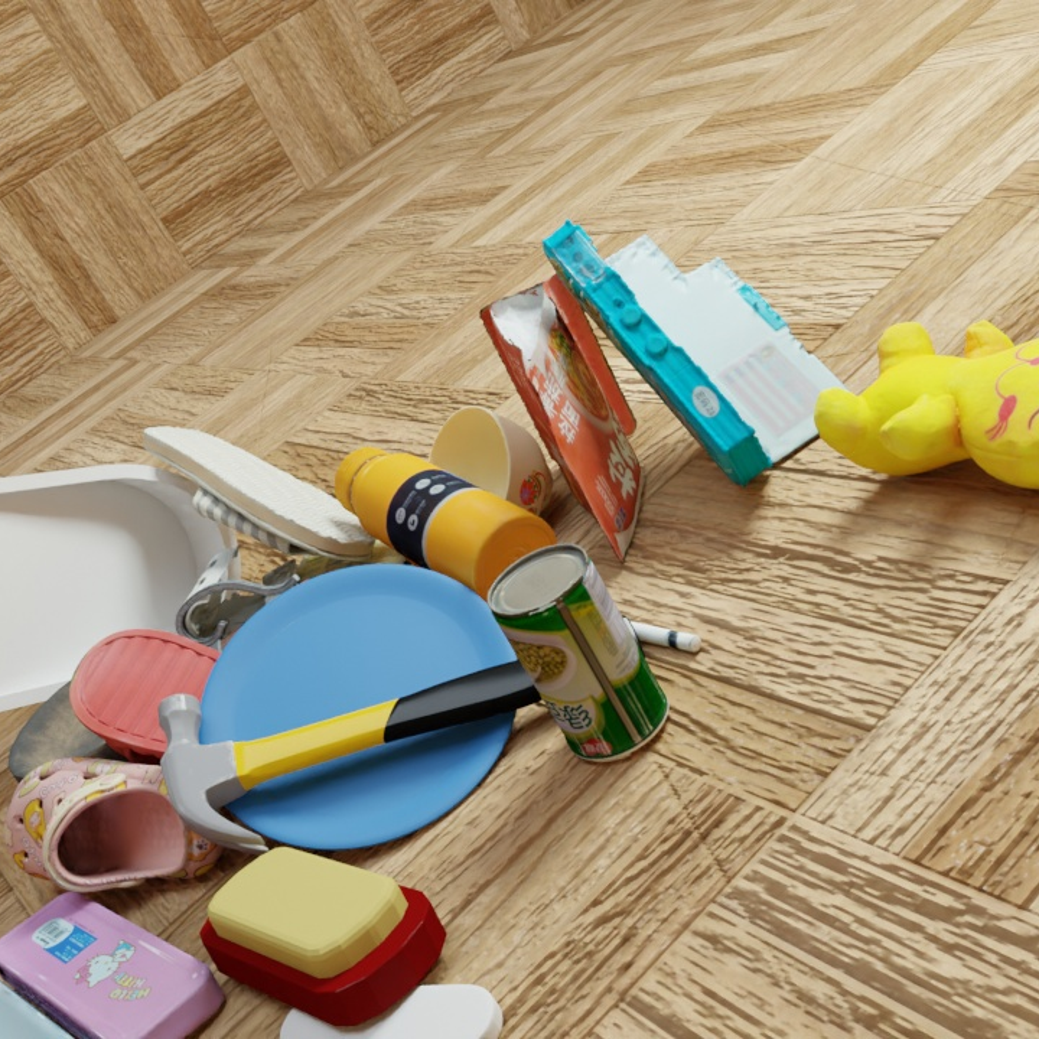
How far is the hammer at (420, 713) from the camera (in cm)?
86.2
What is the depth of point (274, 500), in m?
1.158
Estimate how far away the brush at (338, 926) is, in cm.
76.0
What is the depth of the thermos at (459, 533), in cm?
104.2
